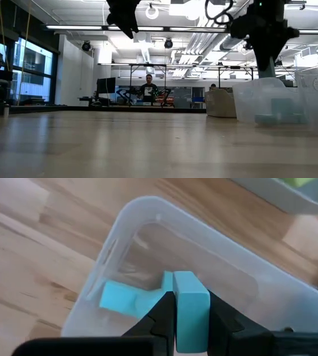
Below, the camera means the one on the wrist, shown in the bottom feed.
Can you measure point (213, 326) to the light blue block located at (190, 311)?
approx. 1.2 cm
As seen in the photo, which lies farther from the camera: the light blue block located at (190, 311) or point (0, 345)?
point (0, 345)
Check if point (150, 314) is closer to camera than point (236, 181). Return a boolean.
true
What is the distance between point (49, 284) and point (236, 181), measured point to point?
approx. 24.2 cm
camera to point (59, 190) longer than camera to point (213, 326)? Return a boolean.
true
